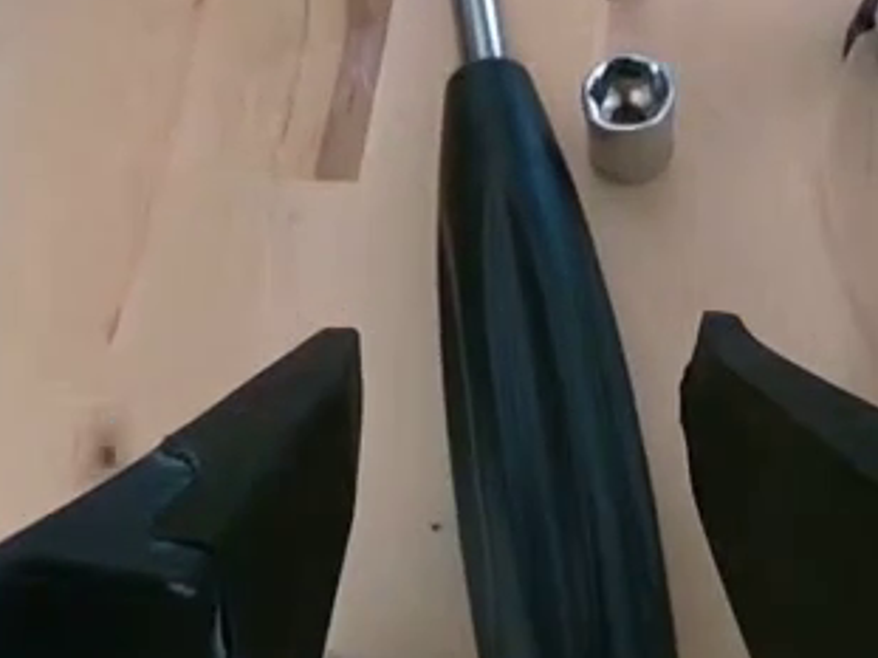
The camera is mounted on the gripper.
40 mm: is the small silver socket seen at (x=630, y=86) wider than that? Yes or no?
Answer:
No.
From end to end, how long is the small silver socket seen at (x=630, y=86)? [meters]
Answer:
0.023 m.
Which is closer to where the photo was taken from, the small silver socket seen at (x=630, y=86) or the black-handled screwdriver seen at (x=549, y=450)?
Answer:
The black-handled screwdriver.
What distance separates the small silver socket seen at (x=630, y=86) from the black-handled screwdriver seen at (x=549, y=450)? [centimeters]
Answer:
6.6 cm.
